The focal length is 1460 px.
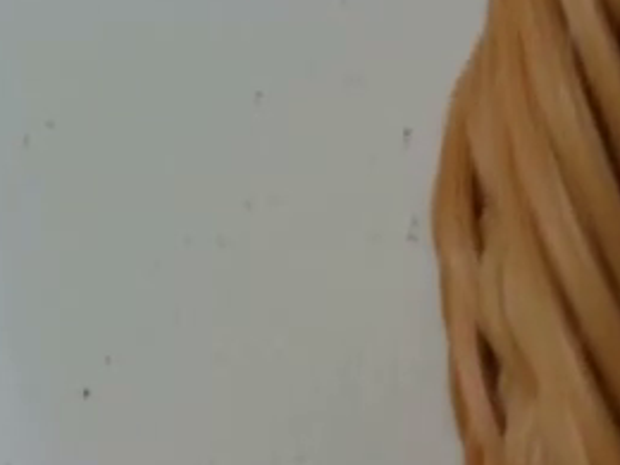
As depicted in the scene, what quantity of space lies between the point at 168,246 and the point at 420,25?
40mm

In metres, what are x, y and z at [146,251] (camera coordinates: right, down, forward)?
(-0.018, 0.002, 0.160)

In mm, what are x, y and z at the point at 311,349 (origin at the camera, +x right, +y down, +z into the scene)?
(0, 13, 166)

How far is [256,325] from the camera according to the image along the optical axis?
164mm

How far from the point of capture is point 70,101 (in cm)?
15.9

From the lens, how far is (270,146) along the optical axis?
16.7cm

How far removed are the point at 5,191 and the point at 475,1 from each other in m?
0.060

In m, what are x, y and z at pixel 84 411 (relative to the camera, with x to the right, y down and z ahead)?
(-0.024, 0.019, 0.156)

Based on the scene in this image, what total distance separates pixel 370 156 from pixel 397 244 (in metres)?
0.011

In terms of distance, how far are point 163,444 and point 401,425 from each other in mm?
28

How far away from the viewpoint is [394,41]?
0.173m

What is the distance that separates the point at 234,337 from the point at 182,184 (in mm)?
18

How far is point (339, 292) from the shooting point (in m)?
0.168

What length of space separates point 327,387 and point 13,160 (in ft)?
0.143

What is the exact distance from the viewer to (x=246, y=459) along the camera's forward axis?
0.162m

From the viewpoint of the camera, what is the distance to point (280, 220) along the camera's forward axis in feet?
0.545

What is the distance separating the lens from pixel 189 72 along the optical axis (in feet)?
0.539

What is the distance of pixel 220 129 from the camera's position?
165mm
